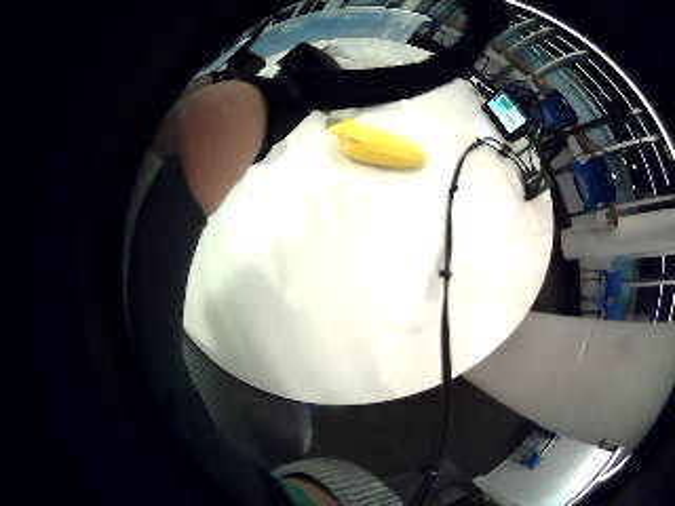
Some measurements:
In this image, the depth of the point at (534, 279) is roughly 0.29m.
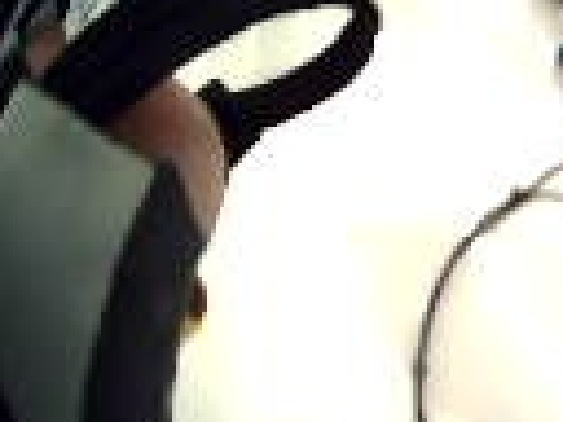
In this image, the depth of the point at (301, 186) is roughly 0.29m.
